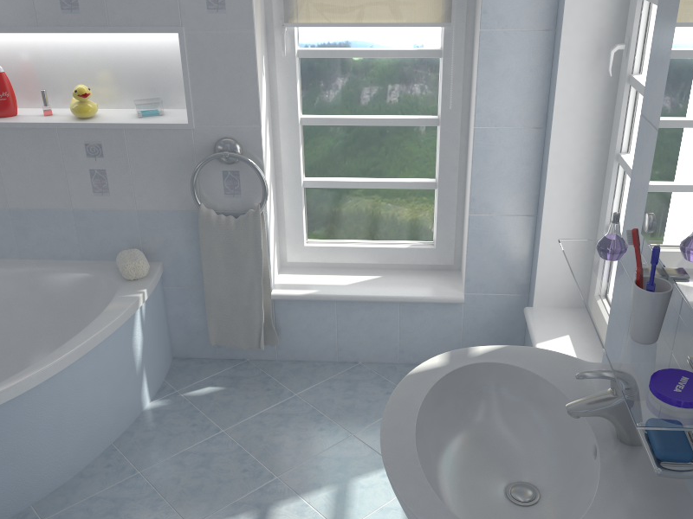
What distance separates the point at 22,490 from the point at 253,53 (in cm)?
162

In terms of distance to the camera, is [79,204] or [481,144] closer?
[481,144]

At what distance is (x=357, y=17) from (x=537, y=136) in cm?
77

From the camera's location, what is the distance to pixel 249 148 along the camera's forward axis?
2.82m

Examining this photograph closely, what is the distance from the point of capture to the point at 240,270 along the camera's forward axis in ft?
9.68

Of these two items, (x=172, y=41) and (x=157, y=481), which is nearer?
(x=157, y=481)

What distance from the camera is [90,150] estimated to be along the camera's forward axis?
9.41 ft

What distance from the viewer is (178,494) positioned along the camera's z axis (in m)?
2.50

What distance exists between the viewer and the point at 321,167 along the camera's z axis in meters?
3.04

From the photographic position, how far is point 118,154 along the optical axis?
287 centimetres

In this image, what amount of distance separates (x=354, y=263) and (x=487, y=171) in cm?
71

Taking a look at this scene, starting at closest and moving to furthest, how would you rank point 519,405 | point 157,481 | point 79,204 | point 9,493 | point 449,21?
point 519,405 → point 9,493 → point 157,481 → point 449,21 → point 79,204

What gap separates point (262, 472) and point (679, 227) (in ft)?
5.58

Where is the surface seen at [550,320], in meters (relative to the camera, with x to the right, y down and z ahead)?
(0.75, 0.22, 2.81)

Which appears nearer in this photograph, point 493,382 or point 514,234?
point 493,382

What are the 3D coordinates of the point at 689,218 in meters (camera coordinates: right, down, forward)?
(0.58, -0.07, 1.30)

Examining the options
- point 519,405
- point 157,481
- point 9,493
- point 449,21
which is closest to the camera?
point 519,405

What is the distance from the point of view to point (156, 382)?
3005mm

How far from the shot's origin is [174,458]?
8.72 feet

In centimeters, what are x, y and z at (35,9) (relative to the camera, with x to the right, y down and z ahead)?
(-106, -86, 266)

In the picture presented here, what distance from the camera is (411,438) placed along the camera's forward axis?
4.68ft

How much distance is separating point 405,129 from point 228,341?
3.61 ft

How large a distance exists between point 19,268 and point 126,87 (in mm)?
823
